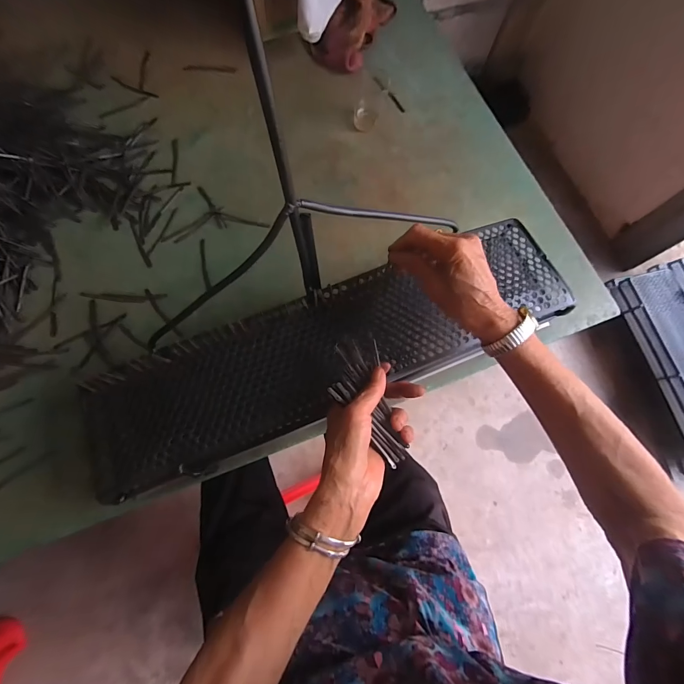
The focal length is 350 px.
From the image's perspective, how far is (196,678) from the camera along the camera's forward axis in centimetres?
26.9

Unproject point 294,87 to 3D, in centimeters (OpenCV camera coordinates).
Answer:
(-9.1, -48.3, 67.5)

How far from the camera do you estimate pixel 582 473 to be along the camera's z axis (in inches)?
13.59

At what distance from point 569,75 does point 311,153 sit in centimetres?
139.0

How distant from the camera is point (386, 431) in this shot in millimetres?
352

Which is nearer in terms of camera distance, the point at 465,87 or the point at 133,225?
the point at 133,225

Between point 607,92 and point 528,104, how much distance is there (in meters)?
0.342

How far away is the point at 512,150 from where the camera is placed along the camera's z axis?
2.132 ft

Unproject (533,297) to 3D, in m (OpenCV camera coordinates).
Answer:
(0.242, -0.055, 0.455)

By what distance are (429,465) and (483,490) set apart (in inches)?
6.84

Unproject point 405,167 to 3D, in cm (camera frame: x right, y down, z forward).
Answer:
(10.8, -30.2, 61.9)

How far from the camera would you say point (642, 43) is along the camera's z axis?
3.840 ft

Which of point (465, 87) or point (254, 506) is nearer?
point (254, 506)

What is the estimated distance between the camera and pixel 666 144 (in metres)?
1.158

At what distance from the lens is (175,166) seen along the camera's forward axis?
0.613m

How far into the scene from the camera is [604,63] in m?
1.289

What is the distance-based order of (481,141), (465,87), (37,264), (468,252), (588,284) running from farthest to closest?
(465,87) > (481,141) > (588,284) > (37,264) > (468,252)

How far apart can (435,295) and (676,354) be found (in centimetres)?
112.1

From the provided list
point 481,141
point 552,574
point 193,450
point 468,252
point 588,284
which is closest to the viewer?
point 468,252

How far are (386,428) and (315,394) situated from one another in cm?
10.6

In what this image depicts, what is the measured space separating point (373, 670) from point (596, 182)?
5.721ft

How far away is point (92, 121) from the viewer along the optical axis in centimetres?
59.1

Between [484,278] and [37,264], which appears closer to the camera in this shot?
[484,278]
